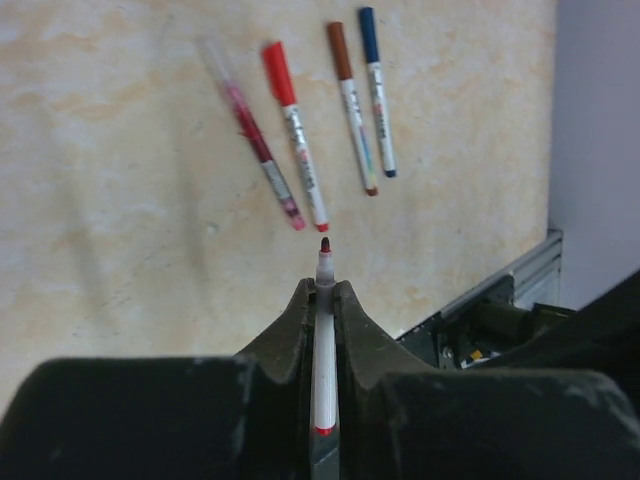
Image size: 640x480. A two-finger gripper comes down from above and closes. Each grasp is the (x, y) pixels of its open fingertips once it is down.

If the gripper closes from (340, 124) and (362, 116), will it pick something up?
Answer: Yes

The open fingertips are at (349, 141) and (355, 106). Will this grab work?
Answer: No

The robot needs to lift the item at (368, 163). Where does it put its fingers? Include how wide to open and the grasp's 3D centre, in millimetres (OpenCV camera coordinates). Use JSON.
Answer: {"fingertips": [[338, 121], [362, 111]], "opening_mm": 30, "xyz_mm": [21, -103, 323]}

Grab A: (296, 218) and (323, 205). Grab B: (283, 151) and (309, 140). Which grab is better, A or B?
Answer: B

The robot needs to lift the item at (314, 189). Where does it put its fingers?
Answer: [[280, 151], [311, 139]]

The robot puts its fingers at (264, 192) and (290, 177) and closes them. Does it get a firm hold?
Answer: Yes

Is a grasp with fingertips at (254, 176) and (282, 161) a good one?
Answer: Yes

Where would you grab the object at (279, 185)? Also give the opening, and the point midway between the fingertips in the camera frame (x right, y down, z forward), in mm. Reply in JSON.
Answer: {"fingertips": [[254, 183], [286, 160]], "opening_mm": 32, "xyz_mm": [-39, -49, 279]}

